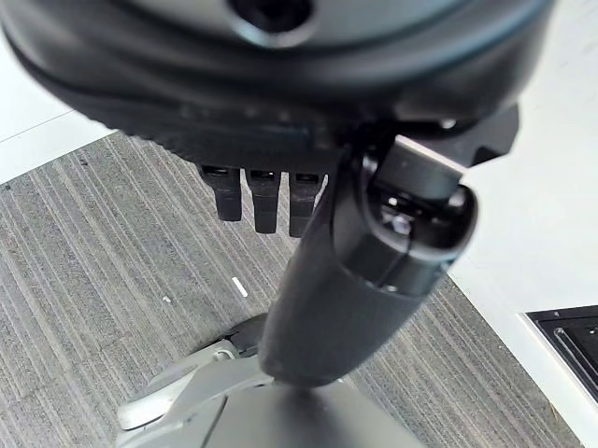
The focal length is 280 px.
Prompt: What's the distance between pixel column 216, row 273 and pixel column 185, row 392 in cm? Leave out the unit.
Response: 45

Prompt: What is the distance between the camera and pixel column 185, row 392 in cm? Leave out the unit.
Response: 17

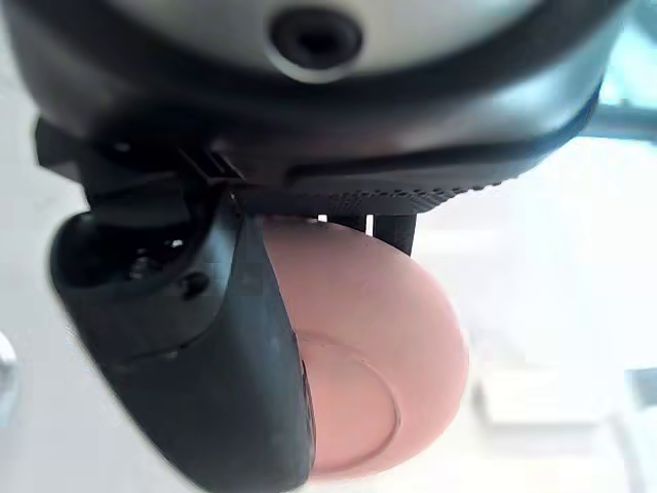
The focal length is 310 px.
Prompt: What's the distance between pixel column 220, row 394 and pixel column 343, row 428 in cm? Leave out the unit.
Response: 7

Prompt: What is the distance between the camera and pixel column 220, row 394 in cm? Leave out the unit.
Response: 6

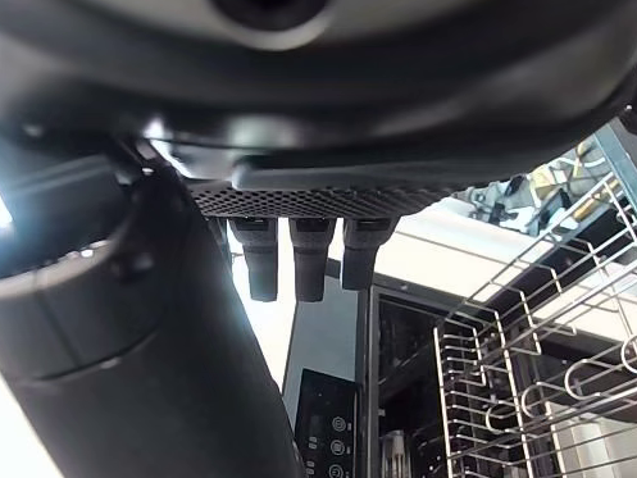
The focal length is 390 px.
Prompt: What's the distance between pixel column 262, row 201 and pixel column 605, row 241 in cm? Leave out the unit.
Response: 45

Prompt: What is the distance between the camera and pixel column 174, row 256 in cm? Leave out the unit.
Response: 6

